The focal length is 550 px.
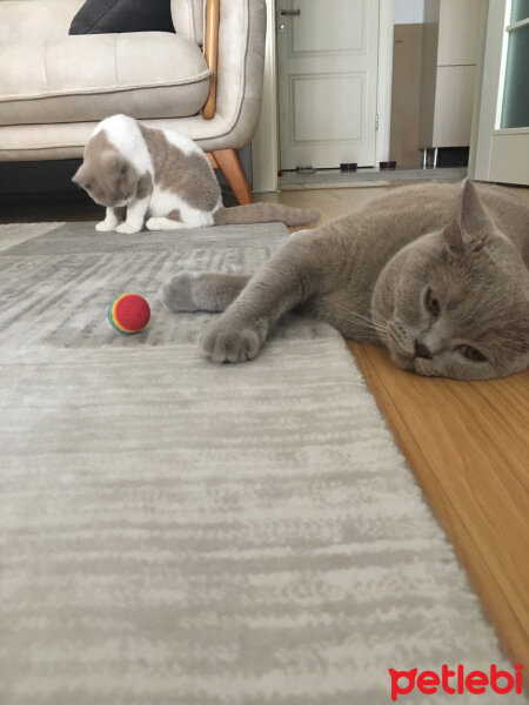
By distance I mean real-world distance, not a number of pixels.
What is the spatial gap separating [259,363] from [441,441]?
279 mm

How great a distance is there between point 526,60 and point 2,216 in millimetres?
2833

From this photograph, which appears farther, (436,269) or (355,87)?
(355,87)

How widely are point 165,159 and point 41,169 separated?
1.51 meters

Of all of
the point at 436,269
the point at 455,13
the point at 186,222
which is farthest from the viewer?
the point at 455,13

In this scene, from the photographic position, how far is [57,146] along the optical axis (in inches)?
89.9

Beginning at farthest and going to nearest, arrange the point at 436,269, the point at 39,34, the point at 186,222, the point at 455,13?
the point at 455,13
the point at 39,34
the point at 186,222
the point at 436,269

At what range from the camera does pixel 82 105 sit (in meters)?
2.18

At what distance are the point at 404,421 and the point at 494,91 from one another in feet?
10.6

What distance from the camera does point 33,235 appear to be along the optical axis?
6.65 feet

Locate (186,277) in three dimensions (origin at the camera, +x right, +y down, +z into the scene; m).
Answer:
(-0.15, -0.14, 1.02)

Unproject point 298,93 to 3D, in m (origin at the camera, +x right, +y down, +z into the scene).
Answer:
(0.32, -2.50, 5.25)

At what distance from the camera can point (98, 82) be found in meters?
2.12

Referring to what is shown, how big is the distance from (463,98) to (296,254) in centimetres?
500

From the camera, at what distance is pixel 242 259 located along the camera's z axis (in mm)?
1428

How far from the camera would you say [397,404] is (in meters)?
0.70

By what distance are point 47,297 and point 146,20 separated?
5.91 feet

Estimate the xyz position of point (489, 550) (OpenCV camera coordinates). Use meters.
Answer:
(0.18, 0.16, 0.44)

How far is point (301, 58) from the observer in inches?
202

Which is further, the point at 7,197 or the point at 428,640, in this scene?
the point at 7,197

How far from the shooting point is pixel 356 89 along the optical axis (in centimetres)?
524

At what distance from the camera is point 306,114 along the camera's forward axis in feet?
17.5

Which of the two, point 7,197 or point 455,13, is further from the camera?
point 455,13
